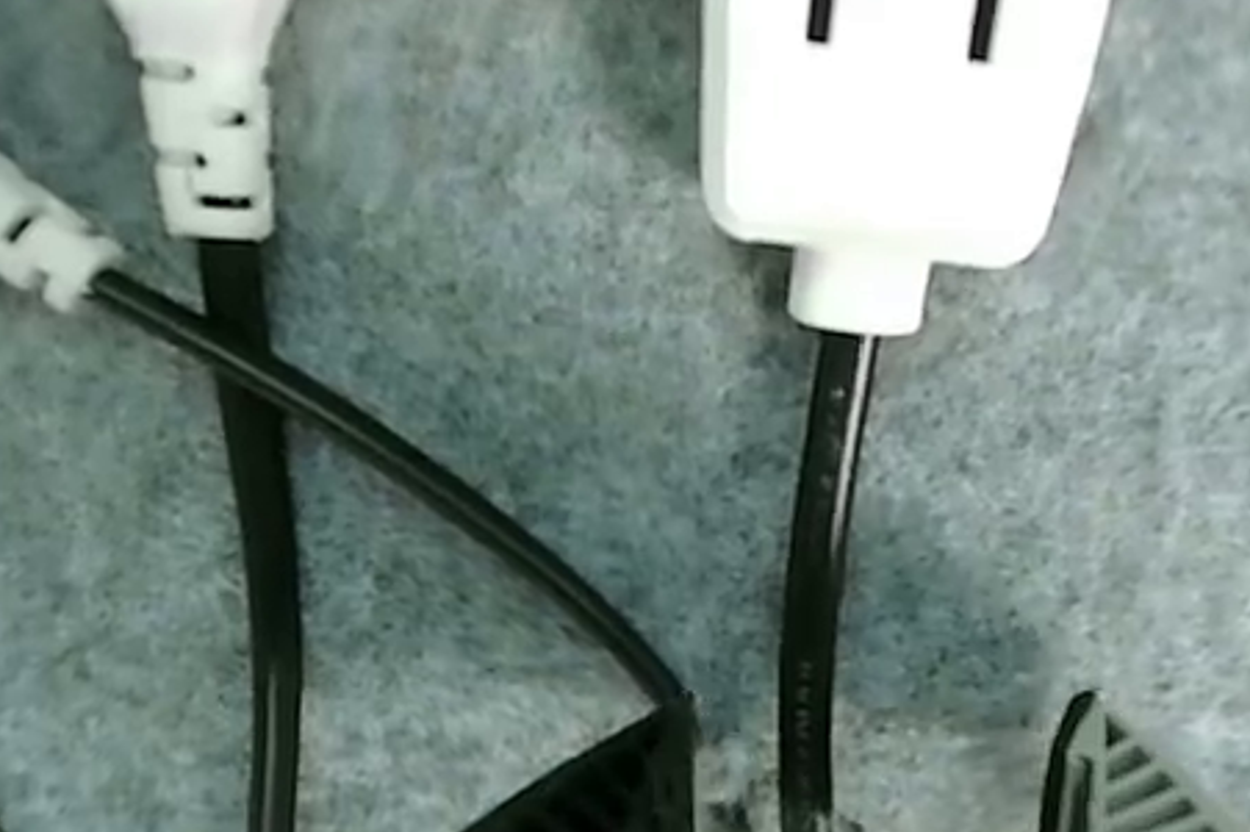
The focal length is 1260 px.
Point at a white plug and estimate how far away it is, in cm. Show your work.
Position in the image: (902, 45)
Edges: (705, 113), (1079, 113)
Apparent size = 1079 − 705 = 374 px
True size ≈ 2.9 cm
Distance from the camera = focal length × true size ÷ apparent size = 1260 × 2.9 ÷ 374 = 9.8 cm
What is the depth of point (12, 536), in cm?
13.5
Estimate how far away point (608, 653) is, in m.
0.13
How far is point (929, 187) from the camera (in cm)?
9.9
